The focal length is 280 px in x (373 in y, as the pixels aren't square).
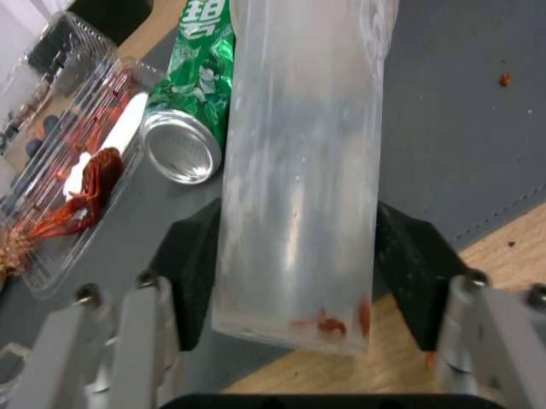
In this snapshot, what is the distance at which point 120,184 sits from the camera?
28.7 cm

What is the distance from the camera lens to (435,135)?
0.14 m

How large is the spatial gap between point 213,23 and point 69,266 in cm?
22.4

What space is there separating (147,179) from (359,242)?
234 millimetres

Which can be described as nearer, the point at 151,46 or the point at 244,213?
the point at 244,213

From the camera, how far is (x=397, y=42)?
0.18m

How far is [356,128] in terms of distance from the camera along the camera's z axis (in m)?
0.10

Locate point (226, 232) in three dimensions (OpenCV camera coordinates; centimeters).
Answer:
(-1.9, 0.7, 11.0)

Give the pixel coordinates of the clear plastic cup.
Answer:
(304, 170)

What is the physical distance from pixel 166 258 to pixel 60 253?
265mm

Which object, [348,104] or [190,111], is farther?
[190,111]

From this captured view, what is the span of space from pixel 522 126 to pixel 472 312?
0.291 ft

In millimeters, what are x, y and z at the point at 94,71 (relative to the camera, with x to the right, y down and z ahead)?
(-232, -134, 353)

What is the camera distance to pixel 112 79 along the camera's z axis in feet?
1.12

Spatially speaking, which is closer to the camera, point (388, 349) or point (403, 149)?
point (388, 349)

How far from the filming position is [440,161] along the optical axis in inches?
5.27

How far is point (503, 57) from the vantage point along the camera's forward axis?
13.9cm

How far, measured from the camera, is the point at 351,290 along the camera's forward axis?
101 mm
